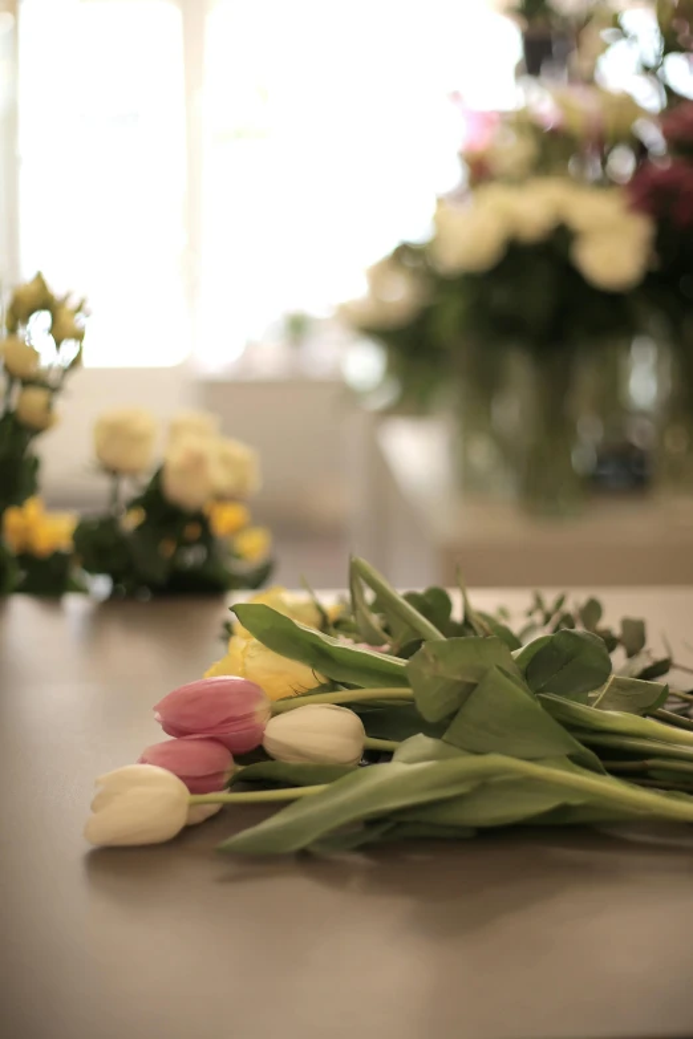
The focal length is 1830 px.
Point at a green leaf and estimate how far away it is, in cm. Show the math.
Position in the image: (355, 804)
Edge pixels: (219, 849), (501, 759)
Span in pixels = sqrt((501 - 219)^2 + (849 - 759)^2) = 296 px
True span: about 15.6 cm
Depth = focal length * true span / span in pixels = 1830 * 15.6 / 296 = 96.4 cm
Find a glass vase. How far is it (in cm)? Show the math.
Position in the image: (550, 437)
Edge pixels: (550, 350), (550, 516)
Span in pixels = 516 - 350 = 166 px
True span: about 29.7 cm
Depth = focal length * true span / span in pixels = 1830 * 29.7 / 166 = 327.4 cm
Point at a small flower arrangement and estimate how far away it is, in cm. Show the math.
Position in the image: (174, 510)
Edge pixels: (116, 410), (222, 592)
Span in pixels = sqrt((222 - 116)^2 + (592 - 410)^2) = 211 px
True span: about 21.5 cm
Depth = focal length * true span / span in pixels = 1830 * 21.5 / 211 = 186.5 cm
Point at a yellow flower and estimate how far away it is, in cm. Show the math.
Position in the image: (266, 669)
Edge pixels: (223, 657), (320, 684)
Span in pixels = sqrt((320 - 223)^2 + (684 - 657)^2) = 101 px
True span: about 5.9 cm
Depth = focal length * true span / span in pixels = 1830 * 5.9 / 101 = 106.9 cm
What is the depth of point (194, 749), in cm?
102.7
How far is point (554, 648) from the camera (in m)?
1.043
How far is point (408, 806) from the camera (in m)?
0.982
